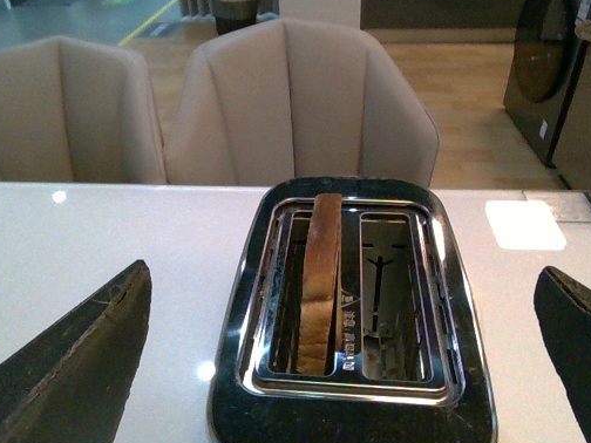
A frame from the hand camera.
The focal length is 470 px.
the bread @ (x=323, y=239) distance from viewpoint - 29.5 cm.
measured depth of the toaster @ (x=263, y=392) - 24.6 cm.
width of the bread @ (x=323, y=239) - 2.0 cm.
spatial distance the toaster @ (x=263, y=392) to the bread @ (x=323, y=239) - 9.5 cm.
